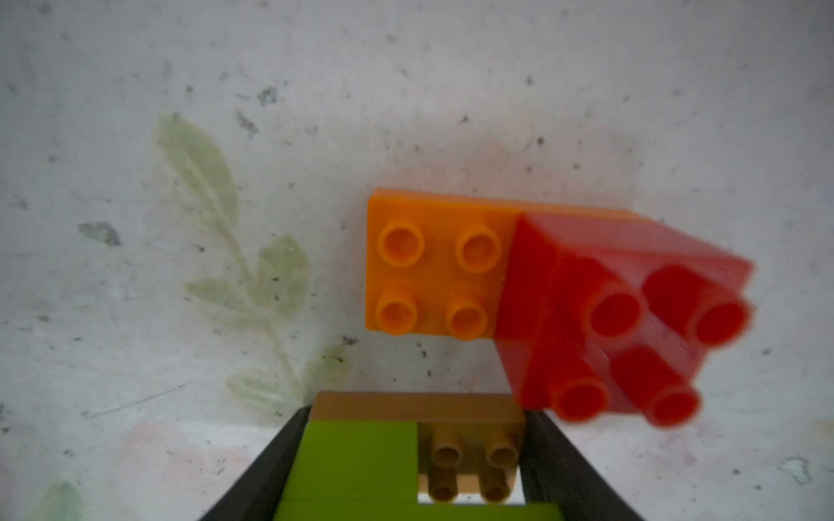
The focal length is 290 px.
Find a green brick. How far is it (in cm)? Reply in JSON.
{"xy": [354, 462], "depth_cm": 7.3}
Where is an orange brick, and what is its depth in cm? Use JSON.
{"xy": [438, 239], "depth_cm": 6.2}
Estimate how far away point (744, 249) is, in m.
0.075
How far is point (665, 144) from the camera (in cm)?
6.6
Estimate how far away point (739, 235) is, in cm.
7.4
